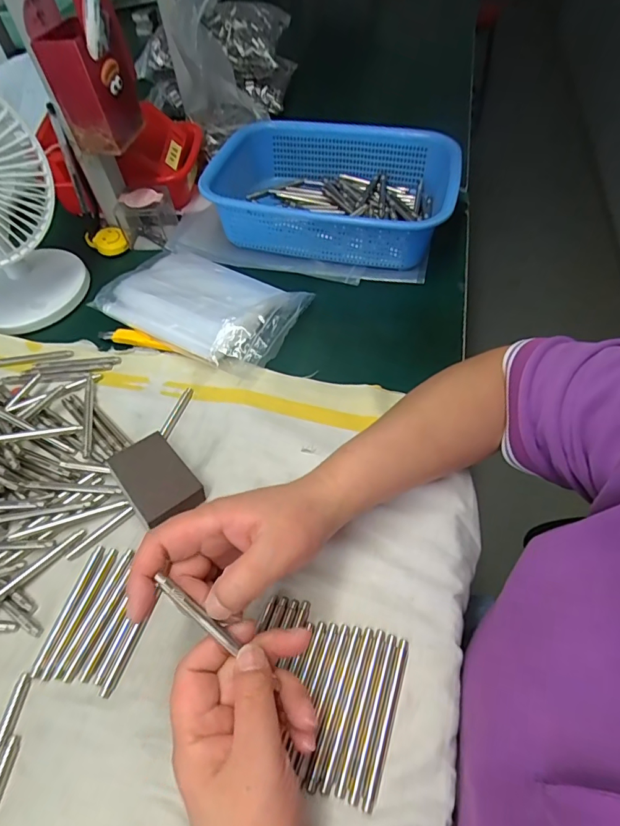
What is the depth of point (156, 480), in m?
0.357
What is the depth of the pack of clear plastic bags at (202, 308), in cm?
48.6
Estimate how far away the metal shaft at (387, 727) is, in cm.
28.3
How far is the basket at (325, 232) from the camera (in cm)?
54.6
